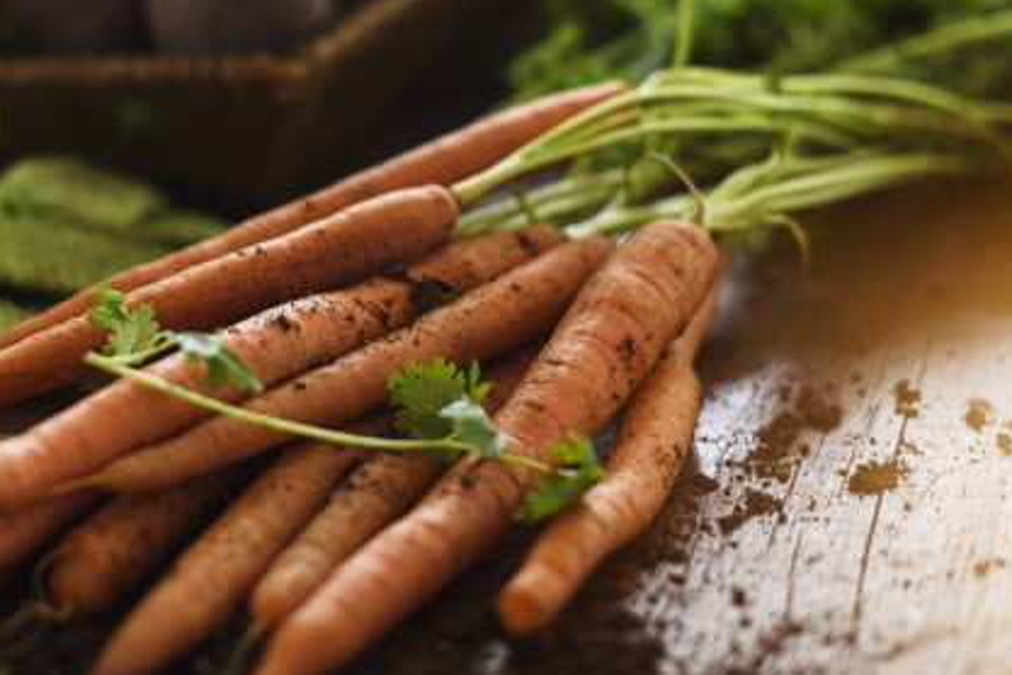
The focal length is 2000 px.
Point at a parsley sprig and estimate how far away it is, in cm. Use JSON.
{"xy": [411, 389], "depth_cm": 43.5}
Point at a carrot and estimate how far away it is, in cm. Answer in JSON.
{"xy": [343, 195], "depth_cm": 51.3}
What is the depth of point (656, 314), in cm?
47.4
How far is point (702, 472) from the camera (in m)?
0.465
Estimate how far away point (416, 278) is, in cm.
48.9
